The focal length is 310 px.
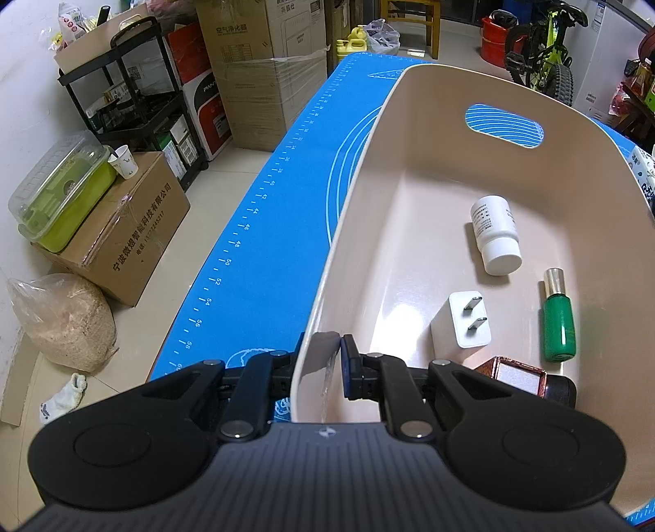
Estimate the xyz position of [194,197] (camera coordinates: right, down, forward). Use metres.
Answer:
(-0.447, -0.232, 0.905)

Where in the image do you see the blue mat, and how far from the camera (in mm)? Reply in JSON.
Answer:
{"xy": [262, 229], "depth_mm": 265}

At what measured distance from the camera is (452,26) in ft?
6.232

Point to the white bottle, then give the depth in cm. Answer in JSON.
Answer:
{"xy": [495, 235], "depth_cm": 21.1}

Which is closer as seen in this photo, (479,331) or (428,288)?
(479,331)

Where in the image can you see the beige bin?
(368,172)

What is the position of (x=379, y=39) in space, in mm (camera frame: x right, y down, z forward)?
(254, -1222, 1273)

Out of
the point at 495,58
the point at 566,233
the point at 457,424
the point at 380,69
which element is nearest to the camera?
the point at 457,424

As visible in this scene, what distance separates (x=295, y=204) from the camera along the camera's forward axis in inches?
11.04

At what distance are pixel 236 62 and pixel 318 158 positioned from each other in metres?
0.684

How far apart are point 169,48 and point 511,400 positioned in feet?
3.258

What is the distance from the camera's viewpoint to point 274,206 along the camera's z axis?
0.280m

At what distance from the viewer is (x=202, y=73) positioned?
755 millimetres

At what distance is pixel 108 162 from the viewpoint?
607 millimetres

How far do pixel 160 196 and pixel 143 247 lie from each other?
15.0 centimetres

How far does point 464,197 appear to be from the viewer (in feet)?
0.888

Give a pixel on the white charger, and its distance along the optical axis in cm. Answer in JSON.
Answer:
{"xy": [460, 323], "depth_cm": 16.0}

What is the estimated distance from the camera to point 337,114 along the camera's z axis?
359 millimetres

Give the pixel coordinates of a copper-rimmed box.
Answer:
(516, 374)

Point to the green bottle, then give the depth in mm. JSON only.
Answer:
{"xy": [559, 319], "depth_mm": 178}

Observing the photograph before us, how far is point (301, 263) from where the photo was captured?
24.5 cm

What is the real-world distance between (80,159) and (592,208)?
0.994 m

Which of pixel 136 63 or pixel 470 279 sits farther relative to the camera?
pixel 136 63
